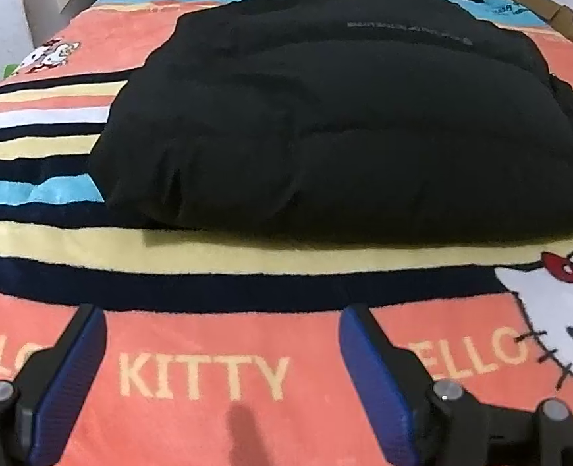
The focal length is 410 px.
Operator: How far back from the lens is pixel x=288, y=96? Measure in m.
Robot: About 0.279 m.
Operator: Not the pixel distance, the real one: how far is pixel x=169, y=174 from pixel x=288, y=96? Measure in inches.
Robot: Looks like 4.0 in.
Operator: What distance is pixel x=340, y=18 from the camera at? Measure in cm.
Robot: Roughly 31.9 cm from the viewpoint.
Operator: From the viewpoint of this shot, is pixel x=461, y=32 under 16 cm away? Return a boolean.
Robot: false
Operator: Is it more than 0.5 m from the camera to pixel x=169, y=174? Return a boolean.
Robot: false
